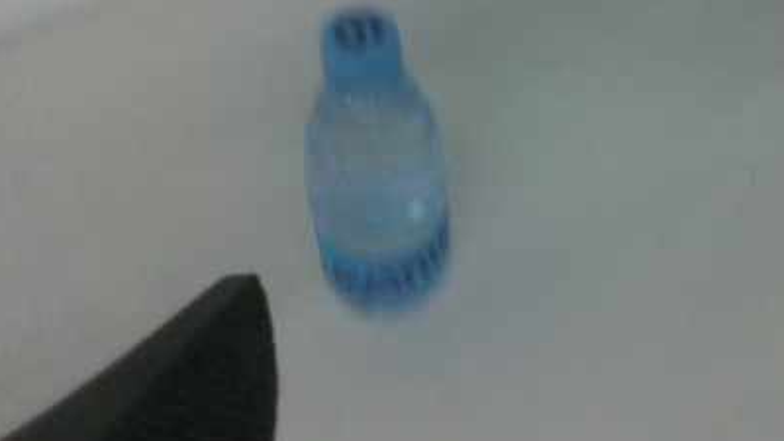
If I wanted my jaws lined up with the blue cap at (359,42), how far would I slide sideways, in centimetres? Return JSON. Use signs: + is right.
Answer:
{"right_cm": -6.6}
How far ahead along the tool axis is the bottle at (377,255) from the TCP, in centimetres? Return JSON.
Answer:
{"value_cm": 24.4}
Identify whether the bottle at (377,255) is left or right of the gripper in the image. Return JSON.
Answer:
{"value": "left"}
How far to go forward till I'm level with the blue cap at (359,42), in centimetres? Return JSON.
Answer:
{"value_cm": 22.5}
